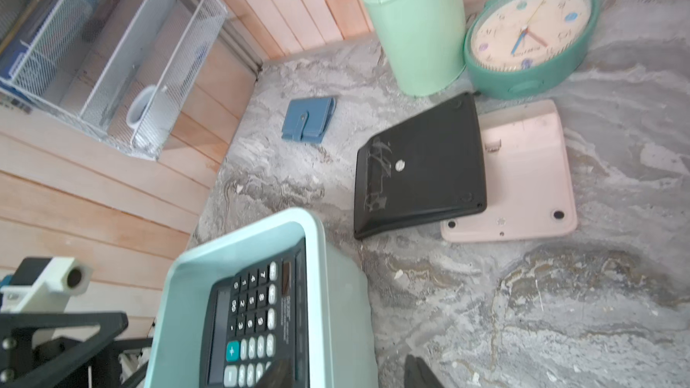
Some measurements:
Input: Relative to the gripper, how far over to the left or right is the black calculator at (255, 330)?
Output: Left: 9.7 cm.
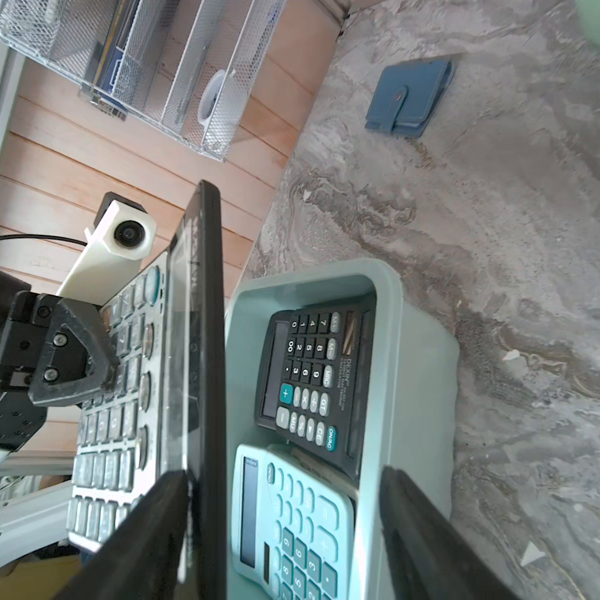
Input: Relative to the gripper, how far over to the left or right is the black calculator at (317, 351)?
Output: Right: 2.6 cm.
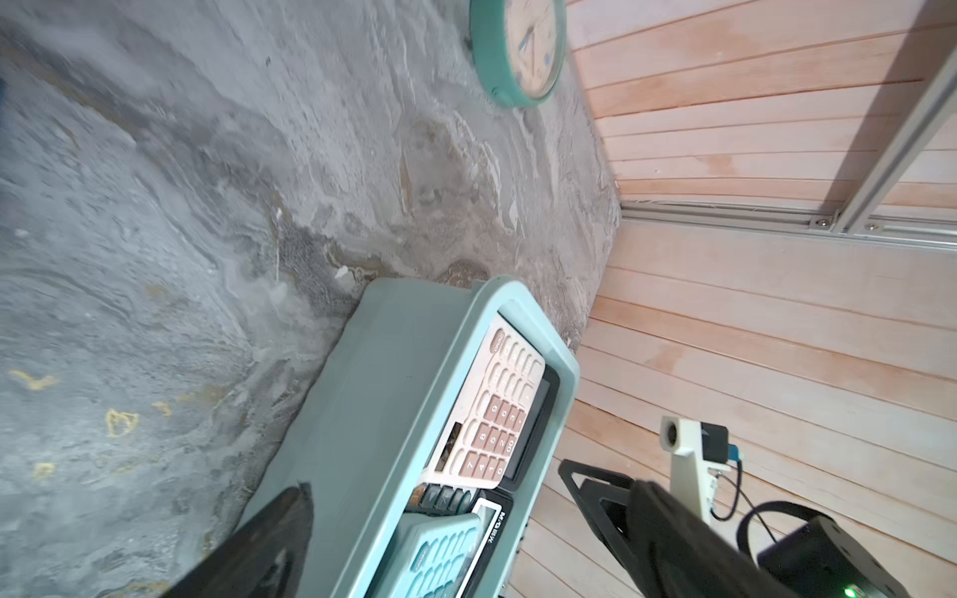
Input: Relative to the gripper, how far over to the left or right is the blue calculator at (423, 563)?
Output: Left: 3.0 cm.
